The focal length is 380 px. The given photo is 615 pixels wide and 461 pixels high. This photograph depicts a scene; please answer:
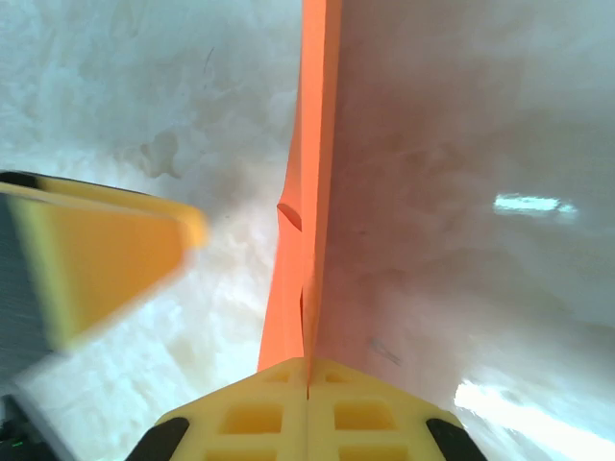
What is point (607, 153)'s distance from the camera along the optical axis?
0.308 ft

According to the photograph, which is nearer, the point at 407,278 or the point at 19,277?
the point at 19,277

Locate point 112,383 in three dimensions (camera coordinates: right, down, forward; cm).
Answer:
(-14.5, 11.1, 27.9)

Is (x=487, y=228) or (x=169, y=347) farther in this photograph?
(x=169, y=347)

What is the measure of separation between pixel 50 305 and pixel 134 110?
0.620 ft

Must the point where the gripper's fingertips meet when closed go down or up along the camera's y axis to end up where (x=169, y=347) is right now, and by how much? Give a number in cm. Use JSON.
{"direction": "down", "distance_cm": 3.2}

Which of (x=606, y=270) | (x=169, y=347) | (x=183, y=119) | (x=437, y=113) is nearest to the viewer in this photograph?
(x=606, y=270)

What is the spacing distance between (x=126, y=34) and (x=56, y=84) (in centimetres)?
11.3

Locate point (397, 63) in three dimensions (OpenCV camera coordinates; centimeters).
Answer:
(3.0, -5.7, 12.5)

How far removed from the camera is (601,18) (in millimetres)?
93

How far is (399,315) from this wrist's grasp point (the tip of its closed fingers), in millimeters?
50

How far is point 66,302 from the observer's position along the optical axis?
73 mm

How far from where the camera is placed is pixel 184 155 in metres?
0.200

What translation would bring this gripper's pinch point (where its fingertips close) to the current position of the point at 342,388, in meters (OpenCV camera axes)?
(0.006, -0.005, -0.020)

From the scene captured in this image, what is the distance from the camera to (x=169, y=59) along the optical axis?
0.663 feet

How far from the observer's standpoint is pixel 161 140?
21.2cm

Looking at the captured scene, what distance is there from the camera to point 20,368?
6.8cm

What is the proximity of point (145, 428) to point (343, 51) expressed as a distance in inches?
10.27

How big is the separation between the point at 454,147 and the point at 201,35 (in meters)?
0.139

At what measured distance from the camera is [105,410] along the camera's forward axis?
29.1cm

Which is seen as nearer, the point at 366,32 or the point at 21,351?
the point at 21,351

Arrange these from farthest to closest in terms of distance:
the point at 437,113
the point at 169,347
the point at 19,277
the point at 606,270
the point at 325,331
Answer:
1. the point at 169,347
2. the point at 325,331
3. the point at 437,113
4. the point at 606,270
5. the point at 19,277

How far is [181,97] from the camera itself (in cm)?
19.8

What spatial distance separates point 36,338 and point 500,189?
0.388ft

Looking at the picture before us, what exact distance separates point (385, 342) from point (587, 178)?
0.080m

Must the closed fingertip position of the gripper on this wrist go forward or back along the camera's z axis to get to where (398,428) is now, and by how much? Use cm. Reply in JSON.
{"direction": "back", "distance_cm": 3.2}

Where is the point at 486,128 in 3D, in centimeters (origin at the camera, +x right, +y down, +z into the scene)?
(5.3, -3.1, 11.0)
